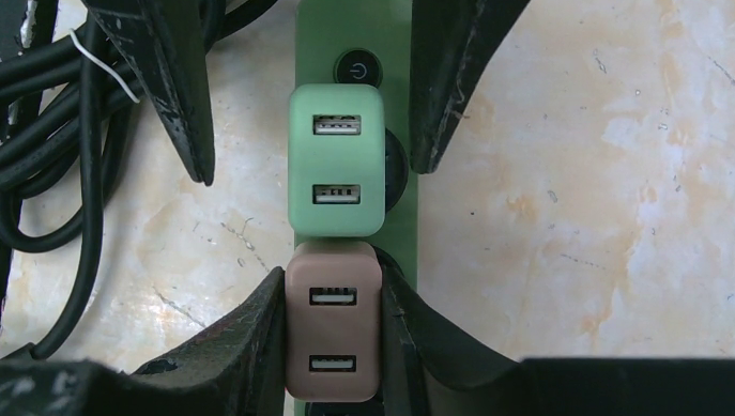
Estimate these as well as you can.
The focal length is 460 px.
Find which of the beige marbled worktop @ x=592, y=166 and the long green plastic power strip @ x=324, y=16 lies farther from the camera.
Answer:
beige marbled worktop
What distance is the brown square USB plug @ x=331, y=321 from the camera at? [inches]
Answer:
4.7
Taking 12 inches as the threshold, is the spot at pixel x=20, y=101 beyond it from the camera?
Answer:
nope
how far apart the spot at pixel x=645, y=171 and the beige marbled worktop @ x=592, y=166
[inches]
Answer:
1.0
